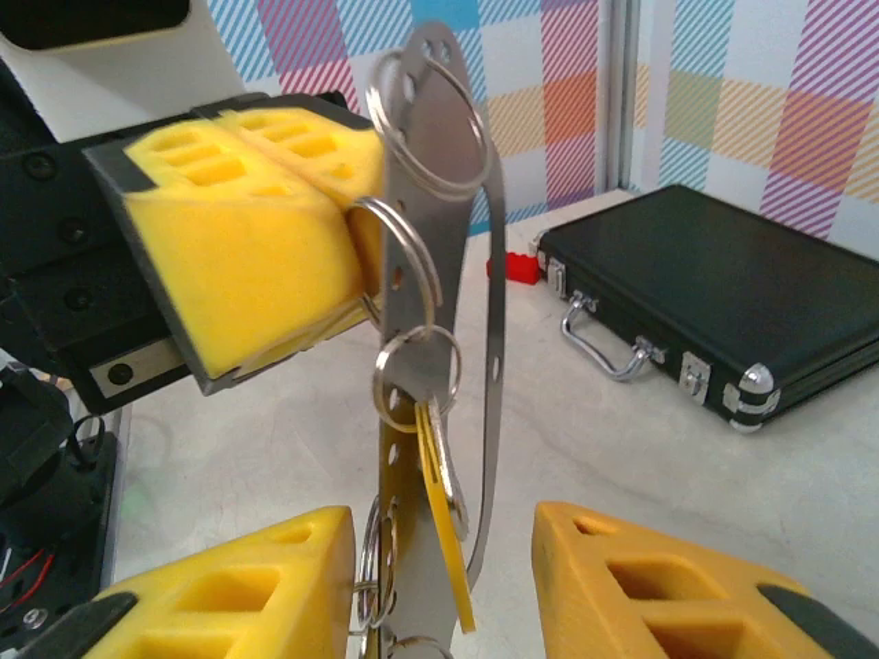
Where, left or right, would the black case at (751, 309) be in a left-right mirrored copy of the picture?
Left.
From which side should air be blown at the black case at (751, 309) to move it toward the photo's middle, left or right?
Right.
